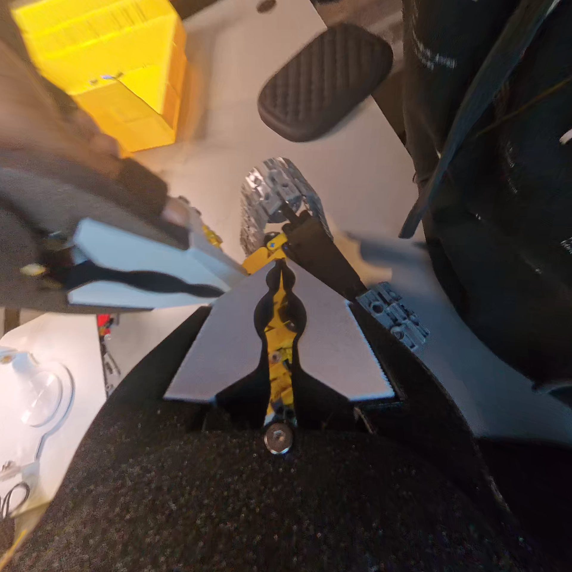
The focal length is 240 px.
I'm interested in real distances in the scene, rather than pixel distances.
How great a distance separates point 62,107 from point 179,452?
0.574 feet

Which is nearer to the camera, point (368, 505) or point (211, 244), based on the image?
point (368, 505)

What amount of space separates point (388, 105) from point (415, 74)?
21.7cm

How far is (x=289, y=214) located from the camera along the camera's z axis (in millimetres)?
169

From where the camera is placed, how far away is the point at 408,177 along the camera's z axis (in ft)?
0.91

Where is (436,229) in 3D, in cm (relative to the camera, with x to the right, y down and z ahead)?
(12.8, -4.8, 20.3)

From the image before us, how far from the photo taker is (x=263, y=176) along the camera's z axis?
0.16 m

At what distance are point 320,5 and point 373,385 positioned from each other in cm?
144.4

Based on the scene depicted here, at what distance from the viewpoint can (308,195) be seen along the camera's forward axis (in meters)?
0.16

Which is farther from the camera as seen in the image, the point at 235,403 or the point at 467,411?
the point at 467,411

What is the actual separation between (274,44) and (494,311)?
0.48 metres

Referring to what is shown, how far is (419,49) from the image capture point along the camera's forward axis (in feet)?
0.40

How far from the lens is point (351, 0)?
3.914 ft

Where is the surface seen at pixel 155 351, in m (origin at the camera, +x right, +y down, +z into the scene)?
(-0.042, 0.021, 0.077)

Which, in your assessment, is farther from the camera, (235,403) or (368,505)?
(235,403)

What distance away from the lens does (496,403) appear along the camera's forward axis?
0.683ft

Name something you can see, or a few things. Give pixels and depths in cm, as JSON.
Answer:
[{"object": "white moulded tray", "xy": [37, 386], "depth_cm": 30.0}, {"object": "black beam", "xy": [319, 260], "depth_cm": 15.9}, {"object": "grey studded plate", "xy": [393, 315], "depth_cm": 12.6}, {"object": "model", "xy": [278, 337], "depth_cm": 16.2}, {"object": "black chair armrest", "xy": [325, 83], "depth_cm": 31.1}]

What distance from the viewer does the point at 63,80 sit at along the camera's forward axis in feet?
1.48
